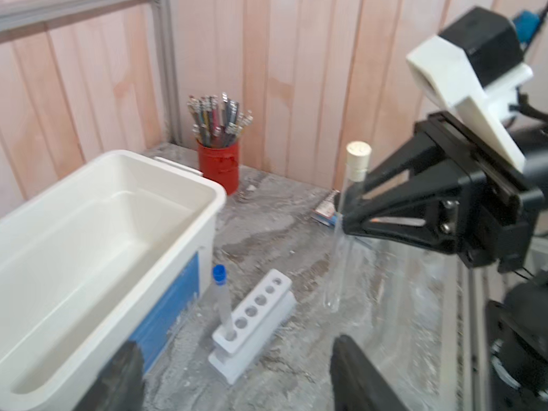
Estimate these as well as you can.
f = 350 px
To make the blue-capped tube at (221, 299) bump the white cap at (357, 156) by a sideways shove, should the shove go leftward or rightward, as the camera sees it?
Rightward

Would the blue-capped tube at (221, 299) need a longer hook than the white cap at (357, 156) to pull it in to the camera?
Yes

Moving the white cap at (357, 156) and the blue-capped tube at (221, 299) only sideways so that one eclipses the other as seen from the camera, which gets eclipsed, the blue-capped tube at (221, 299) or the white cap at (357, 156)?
The blue-capped tube

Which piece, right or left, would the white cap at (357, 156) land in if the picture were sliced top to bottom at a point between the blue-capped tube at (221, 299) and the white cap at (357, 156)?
Right

